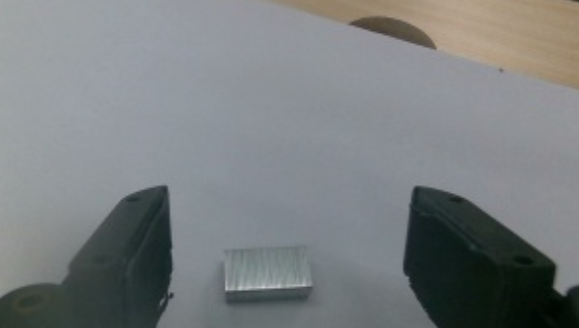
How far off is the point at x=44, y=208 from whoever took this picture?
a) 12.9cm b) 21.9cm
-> a
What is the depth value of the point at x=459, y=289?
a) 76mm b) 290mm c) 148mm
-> a
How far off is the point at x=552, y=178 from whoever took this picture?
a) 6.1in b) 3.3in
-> a
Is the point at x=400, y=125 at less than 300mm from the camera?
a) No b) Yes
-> b
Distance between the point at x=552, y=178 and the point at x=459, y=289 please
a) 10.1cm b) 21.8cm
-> a
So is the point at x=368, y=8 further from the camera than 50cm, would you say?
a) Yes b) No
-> b
